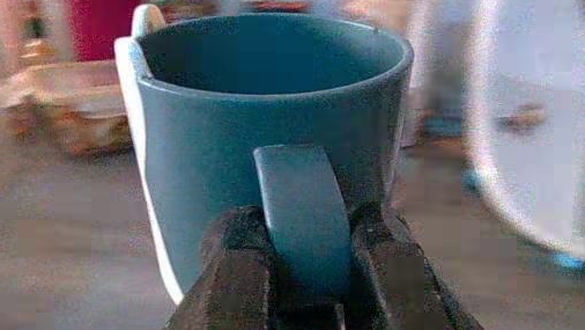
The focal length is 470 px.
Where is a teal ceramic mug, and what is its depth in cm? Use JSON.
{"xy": [272, 111], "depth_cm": 9.5}
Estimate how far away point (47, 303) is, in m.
0.266
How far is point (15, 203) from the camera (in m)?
0.378
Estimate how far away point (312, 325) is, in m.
0.090
